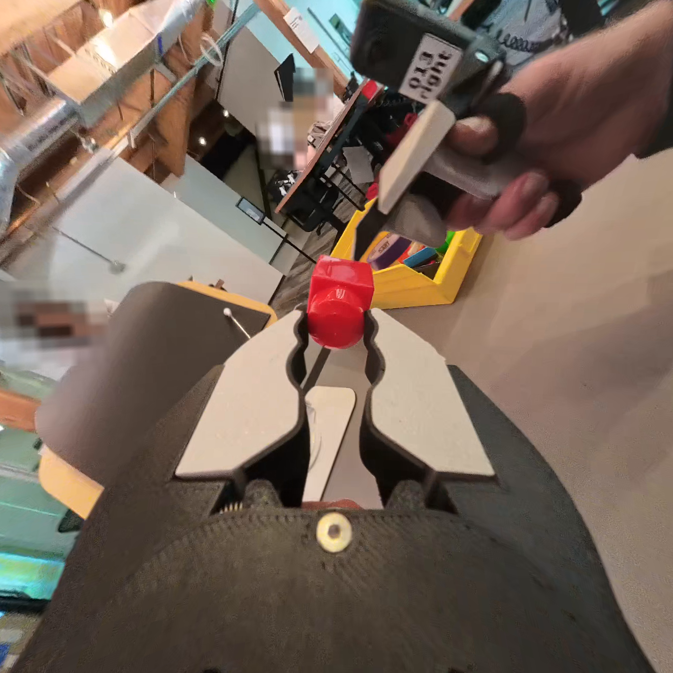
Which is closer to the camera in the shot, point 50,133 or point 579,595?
point 579,595

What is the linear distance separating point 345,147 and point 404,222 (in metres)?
3.675

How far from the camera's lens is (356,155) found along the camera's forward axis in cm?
326.9

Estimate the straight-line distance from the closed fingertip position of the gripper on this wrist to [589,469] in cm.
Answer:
20.6

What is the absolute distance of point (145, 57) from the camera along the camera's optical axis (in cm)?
286.6

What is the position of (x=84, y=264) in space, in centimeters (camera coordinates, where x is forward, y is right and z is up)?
(373.3, -332.9, 95.7)

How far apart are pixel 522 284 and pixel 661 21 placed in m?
0.201

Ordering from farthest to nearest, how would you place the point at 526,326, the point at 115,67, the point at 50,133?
the point at 115,67 > the point at 50,133 > the point at 526,326

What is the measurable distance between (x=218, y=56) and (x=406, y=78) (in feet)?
20.231

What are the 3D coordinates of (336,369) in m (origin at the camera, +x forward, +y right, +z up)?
(0.538, 0.000, -0.062)

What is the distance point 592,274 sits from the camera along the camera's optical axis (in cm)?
25.8

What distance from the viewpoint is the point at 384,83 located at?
22.3cm

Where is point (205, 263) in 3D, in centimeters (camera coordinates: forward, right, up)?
(450.6, -208.4, 117.2)

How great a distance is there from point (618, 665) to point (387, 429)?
0.047 metres

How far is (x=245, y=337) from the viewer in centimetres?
41.5

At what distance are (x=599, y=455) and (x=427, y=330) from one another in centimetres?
22.8

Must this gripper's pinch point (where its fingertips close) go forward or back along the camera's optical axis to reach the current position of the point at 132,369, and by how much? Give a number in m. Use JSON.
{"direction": "forward", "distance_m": 0.280}

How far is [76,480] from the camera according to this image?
14.13 inches

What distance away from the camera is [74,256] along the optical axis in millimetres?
3687

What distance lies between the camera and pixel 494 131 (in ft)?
0.497

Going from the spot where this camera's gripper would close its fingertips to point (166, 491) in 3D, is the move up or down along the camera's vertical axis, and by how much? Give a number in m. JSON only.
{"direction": "down", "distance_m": 0.043}

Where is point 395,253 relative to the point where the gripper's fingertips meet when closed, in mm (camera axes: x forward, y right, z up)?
(358, 105, 137)

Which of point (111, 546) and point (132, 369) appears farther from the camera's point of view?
point (132, 369)

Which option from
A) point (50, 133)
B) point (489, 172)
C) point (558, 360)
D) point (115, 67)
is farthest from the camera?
point (115, 67)

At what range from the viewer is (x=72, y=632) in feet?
0.136

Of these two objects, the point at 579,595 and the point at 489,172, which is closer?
the point at 579,595

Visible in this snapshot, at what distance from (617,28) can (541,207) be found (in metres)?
0.089
